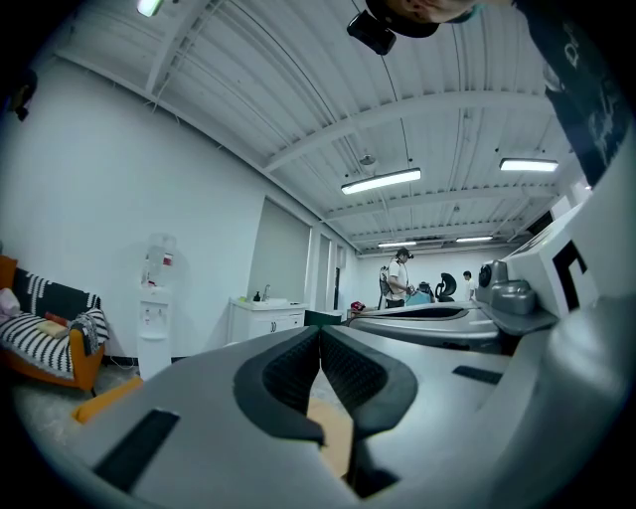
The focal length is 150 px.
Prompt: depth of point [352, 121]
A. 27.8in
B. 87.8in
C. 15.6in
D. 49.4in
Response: D

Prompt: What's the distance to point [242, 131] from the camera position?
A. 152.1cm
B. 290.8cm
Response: A

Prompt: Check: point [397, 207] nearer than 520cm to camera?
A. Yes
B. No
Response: A

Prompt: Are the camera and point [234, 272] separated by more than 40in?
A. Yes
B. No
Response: A

